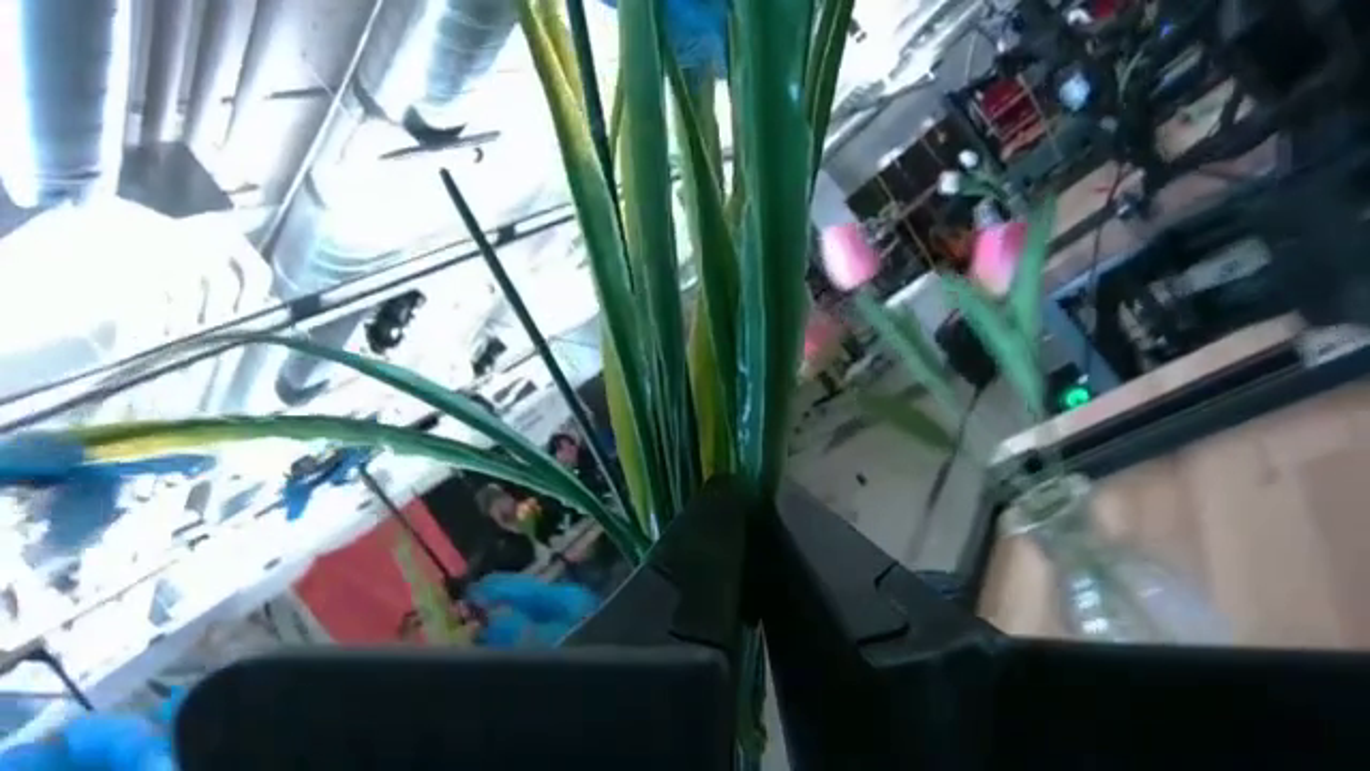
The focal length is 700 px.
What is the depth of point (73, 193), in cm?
203.0
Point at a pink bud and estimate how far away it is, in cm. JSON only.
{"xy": [1000, 238], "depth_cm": 41.2}
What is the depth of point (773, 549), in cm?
8.6
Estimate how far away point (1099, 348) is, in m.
1.623
